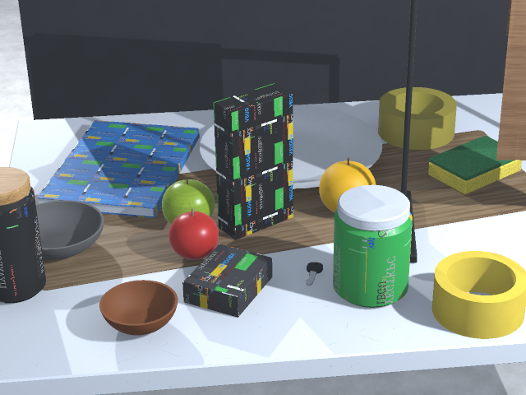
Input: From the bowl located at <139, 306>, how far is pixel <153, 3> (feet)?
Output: roughly 2.6 feet
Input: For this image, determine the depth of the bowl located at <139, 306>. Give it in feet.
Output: Maybe 4.2 feet.
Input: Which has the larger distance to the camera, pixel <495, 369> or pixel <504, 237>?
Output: I'd go with pixel <495, 369>.
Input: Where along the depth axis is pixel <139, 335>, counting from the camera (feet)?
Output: I'd say 4.0 feet.
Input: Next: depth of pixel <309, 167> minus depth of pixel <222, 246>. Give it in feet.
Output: Pixel <309, 167> is 0.7 feet farther back.
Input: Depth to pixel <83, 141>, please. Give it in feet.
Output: I'd say 5.3 feet.
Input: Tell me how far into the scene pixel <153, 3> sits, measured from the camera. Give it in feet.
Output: About 6.2 feet from the camera.
